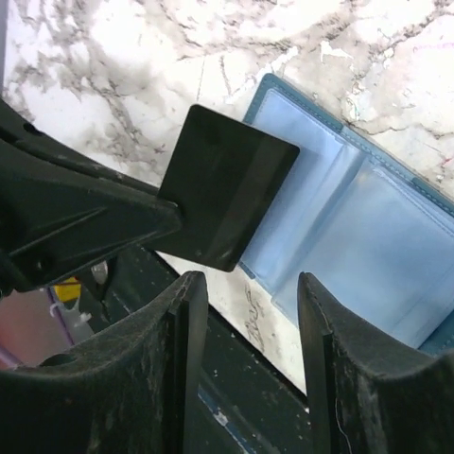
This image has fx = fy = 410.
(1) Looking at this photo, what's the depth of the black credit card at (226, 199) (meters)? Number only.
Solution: 0.204
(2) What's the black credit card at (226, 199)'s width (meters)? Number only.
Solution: 0.054
